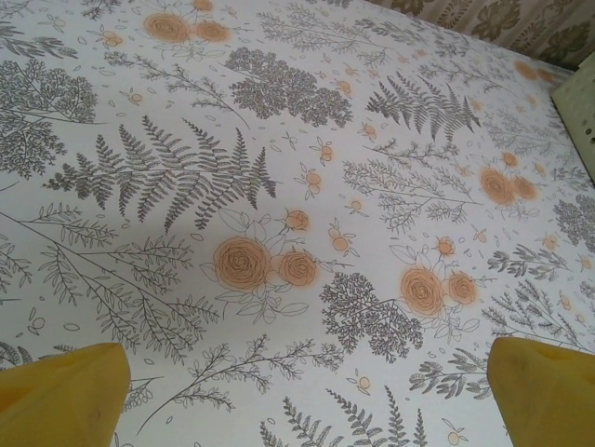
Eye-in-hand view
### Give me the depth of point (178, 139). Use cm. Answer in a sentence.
The image puts point (178, 139) at a depth of 28.3 cm.

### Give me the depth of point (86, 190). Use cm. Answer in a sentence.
The image puts point (86, 190) at a depth of 24.1 cm.

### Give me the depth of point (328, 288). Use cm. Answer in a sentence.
The image puts point (328, 288) at a depth of 26.7 cm.

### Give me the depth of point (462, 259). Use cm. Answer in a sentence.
The image puts point (462, 259) at a depth of 32.3 cm.

